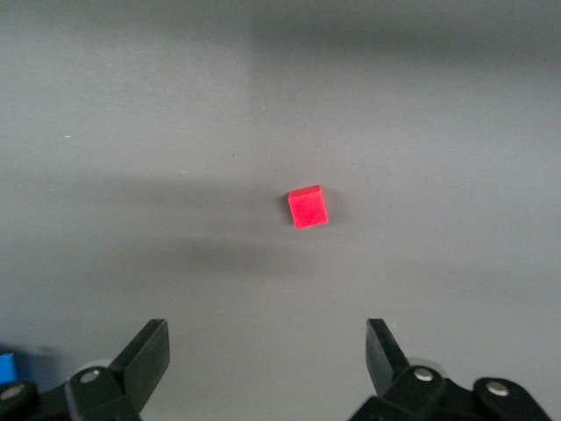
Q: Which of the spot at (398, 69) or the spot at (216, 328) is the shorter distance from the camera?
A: the spot at (398, 69)
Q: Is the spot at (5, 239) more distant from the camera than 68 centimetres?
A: nope
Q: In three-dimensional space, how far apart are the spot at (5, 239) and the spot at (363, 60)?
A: 48.8 centimetres
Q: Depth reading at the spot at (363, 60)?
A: 35.9 centimetres
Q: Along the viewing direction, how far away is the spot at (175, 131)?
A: 38.5 centimetres
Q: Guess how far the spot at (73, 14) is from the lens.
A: 36.0 centimetres
